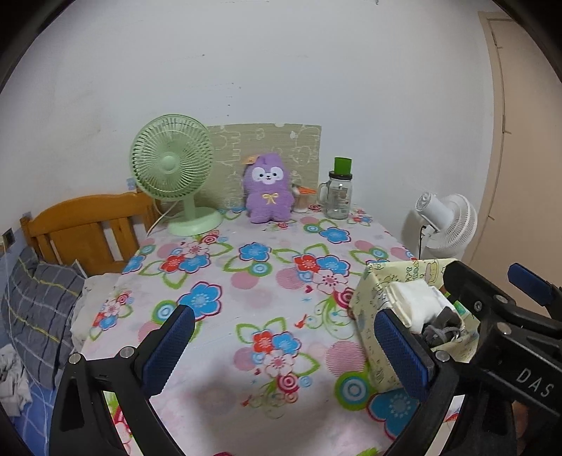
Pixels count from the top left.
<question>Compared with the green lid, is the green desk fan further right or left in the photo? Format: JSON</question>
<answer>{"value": "left"}</answer>
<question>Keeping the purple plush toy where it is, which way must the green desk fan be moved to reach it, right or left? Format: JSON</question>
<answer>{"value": "right"}</answer>
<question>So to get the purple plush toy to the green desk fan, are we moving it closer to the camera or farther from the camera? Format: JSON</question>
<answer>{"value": "closer"}</answer>
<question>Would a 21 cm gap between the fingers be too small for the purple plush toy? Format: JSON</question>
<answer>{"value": false}</answer>
